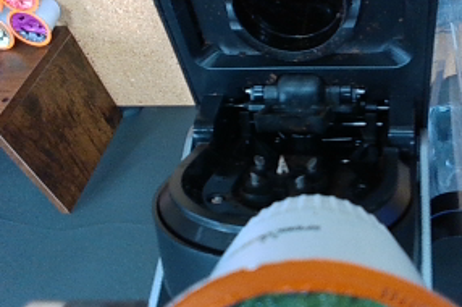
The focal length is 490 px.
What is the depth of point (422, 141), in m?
0.231
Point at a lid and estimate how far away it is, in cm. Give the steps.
Location: (254, 12)
Endpoints: (168, 33), (432, 33)
Span in pixels = 432 − 168 = 264 px
Real span ≈ 11.7 cm
Distance = focal length × real span / span in pixels = 490 × 11.7 / 264 = 21.7 cm
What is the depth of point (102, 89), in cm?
68.2
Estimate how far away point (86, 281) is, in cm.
52.6
